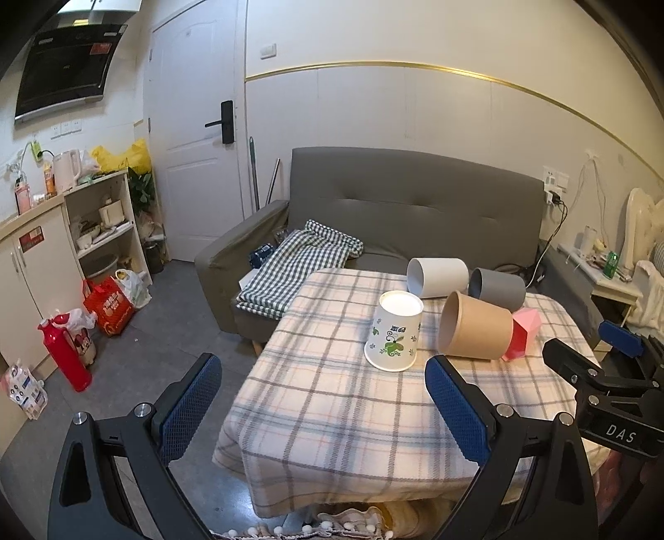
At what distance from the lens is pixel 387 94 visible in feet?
2.841

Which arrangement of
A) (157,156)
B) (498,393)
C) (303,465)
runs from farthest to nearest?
(157,156), (498,393), (303,465)

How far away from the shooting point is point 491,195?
32.82 inches

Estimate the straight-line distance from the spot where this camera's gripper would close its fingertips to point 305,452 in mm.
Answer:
151

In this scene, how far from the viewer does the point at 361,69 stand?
834 mm

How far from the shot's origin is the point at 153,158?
140.1 cm

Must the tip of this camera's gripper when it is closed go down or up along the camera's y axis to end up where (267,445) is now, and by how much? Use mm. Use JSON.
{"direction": "down", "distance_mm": 126}

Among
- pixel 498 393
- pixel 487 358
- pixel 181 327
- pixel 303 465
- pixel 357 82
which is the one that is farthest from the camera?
pixel 181 327

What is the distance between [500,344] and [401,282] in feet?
0.824

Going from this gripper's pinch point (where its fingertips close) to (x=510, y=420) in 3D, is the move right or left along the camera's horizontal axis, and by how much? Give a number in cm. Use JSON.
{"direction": "right", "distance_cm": 6.0}

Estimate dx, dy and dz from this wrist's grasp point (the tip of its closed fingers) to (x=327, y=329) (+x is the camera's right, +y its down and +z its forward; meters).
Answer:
(0.007, 0.032, 0.243)

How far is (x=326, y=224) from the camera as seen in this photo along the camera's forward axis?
1.113m

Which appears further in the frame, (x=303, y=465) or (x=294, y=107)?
(x=294, y=107)

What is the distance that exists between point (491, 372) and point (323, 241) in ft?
2.769

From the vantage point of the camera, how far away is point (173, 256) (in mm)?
1800

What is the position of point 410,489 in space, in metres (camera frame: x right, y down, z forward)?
(0.083, 0.195, 0.175)

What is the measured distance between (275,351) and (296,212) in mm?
914

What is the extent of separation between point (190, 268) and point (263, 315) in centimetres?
121.0

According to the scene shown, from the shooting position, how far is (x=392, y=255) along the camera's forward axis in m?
1.067

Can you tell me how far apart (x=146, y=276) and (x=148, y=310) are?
355mm

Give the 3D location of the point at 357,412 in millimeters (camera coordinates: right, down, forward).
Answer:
(37, 138, 251)

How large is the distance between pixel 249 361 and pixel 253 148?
3.119 ft

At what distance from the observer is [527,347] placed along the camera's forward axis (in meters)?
0.265

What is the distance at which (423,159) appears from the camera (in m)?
0.890

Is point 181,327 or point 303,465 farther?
point 181,327

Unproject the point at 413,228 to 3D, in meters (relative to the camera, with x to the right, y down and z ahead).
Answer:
(0.377, -0.232, 1.002)

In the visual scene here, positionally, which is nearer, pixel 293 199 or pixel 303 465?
pixel 303 465
